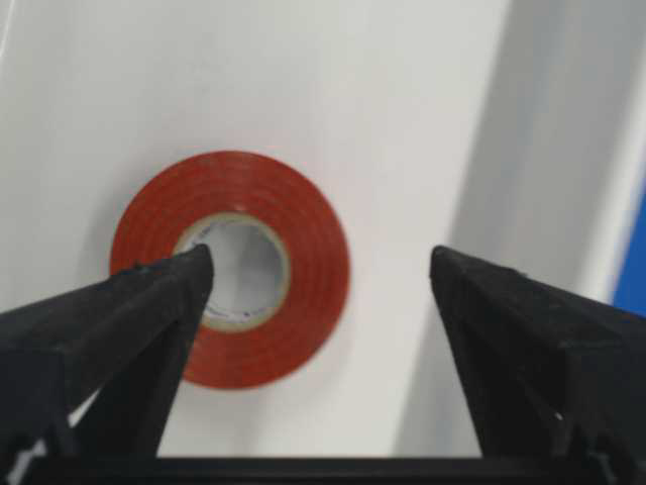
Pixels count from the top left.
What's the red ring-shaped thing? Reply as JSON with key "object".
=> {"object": "roll of tape"}
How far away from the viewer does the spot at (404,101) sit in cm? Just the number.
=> 22.0
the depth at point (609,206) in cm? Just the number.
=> 17.4
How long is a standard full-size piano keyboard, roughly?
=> About 1.2 m
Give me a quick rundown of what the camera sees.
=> A roll of red tape lies on a white surface, seen from above. Two black gripper fingers reach in from the lower left and lower right, with the left one overlapping part of the roll. A grey strip runs down the right side, and there's a bit of blue at the right edge.
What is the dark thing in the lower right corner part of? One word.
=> Gripper
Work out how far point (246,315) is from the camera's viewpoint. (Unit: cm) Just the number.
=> 21.6
